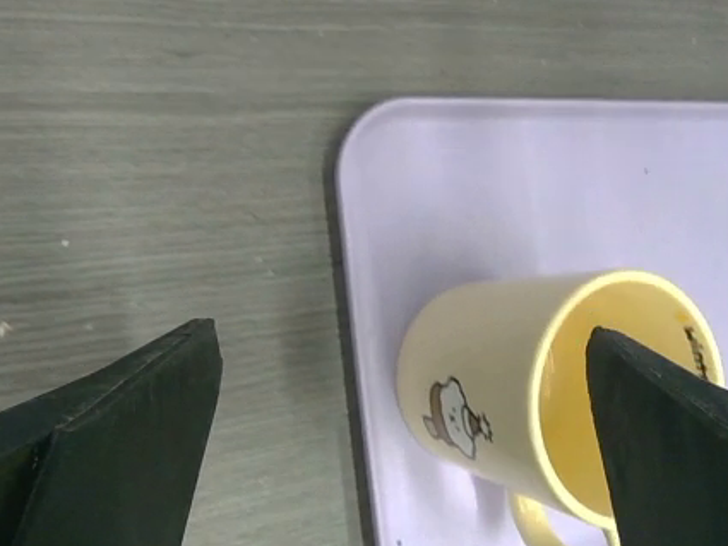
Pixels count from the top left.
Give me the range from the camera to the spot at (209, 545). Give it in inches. About 10 in from the camera.
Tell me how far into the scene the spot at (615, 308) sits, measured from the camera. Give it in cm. 23 cm, roughly.
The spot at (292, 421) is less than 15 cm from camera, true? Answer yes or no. no
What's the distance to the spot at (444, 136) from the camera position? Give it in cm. 29 cm, roughly.
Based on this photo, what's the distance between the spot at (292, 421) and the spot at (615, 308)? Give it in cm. 13 cm or so.
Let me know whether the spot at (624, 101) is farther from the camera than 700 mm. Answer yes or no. no
